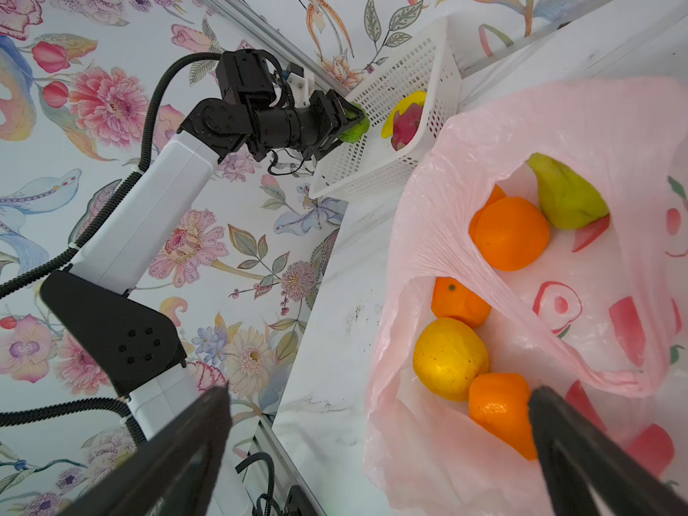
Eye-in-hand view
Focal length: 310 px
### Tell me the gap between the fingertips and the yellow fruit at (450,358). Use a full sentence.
Distance from the claw tips to the yellow fruit at (450,358) is estimated at 23.6 centimeters.

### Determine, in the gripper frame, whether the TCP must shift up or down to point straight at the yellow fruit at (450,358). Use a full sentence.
In gripper coordinates, pointing straight at the yellow fruit at (450,358) requires the gripper to move down.

